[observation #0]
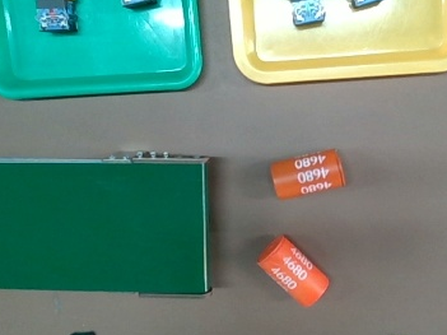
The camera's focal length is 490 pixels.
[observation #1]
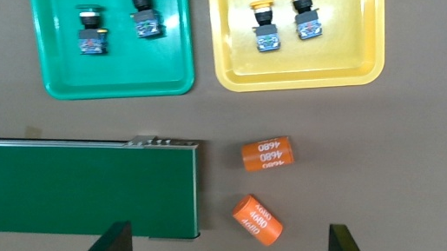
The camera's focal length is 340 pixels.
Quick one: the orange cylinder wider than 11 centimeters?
Nope
